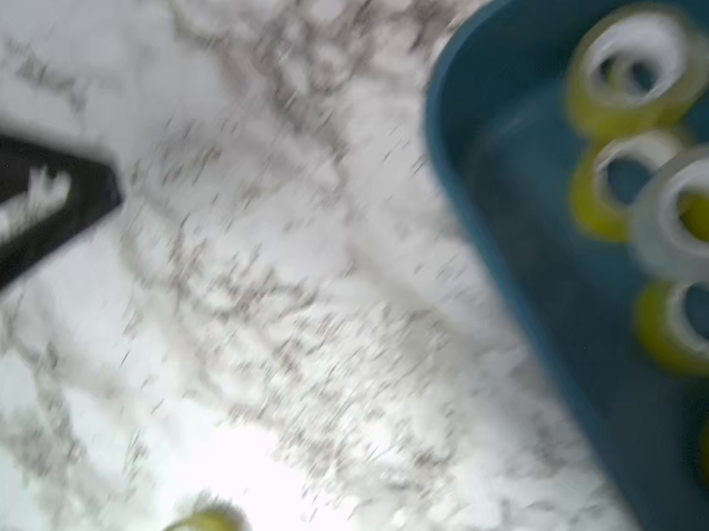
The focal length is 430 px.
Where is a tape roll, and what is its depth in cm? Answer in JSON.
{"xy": [646, 34], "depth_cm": 18.5}
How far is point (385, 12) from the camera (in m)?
0.252
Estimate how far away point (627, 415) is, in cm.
18.9
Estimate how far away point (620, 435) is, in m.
0.188
